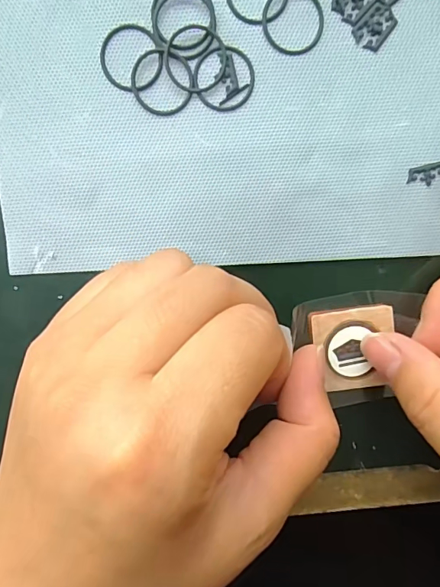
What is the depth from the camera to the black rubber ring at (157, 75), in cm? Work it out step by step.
Opposite edges: (164, 46), (163, 116)
Real size across the view: about 2.3 cm
Size in pixels = sqrt((164 - 163)^2 + (116 - 46)^2) = 70 px
Focal length: about 440 px
Distance = focal length * real size / size in pixels = 440 * 2.3 / 70 = 14.5 cm
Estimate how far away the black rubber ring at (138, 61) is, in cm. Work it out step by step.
Opposite edges: (132, 24), (132, 93)
Real size across the view: about 2.3 cm
Size in pixels = 93 - 24 = 69 px
Distance = focal length * real size / size in pixels = 440 * 2.3 / 69 = 14.7 cm
